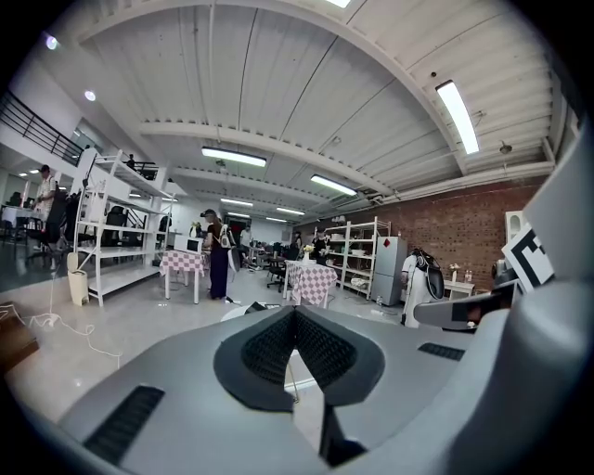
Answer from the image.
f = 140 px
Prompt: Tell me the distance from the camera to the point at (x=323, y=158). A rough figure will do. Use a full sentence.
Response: The camera is separated from the point at (x=323, y=158) by 2.5 meters.

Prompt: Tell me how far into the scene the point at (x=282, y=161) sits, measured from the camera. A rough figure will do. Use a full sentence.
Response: Measured from the camera, the point at (x=282, y=161) is 2.9 meters away.

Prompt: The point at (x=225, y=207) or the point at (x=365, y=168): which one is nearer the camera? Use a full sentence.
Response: The nearer to the camera, of the point at (x=225, y=207) and the point at (x=365, y=168), is the point at (x=365, y=168).

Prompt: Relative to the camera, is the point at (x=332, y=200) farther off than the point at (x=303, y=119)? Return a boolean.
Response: True

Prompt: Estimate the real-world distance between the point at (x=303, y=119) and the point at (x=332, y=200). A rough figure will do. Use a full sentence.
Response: The point at (x=332, y=200) lies at a distance from the point at (x=303, y=119) of about 3.1 meters.

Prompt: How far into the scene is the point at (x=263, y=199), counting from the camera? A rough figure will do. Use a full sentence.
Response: The camera is separated from the point at (x=263, y=199) by 5.1 meters.

